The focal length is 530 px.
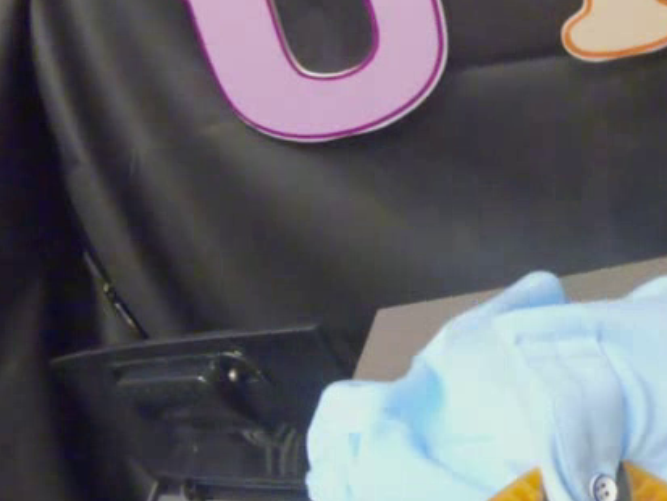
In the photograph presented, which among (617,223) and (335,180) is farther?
(335,180)

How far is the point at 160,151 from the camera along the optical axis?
62.8 centimetres

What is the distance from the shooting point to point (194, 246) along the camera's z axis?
0.681 m

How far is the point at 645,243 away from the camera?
492 millimetres

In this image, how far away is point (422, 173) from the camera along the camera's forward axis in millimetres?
536

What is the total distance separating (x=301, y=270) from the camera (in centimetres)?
65.4

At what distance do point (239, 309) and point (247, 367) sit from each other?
0.954ft

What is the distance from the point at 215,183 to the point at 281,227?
0.103 m

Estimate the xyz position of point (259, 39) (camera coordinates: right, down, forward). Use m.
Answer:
(-0.099, -0.237, 0.511)

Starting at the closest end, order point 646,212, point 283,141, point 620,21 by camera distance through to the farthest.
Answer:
point 620,21
point 646,212
point 283,141

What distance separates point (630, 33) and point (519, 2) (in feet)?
0.346

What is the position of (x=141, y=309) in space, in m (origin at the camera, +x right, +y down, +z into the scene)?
(-0.282, 0.086, 0.710)

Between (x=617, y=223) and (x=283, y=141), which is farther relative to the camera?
(x=283, y=141)

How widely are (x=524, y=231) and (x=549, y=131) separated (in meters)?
0.130

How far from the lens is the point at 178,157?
625 mm

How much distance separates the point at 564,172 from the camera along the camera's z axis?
0.481m

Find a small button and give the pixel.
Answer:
(604, 490)

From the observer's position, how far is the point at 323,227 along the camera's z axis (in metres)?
0.612
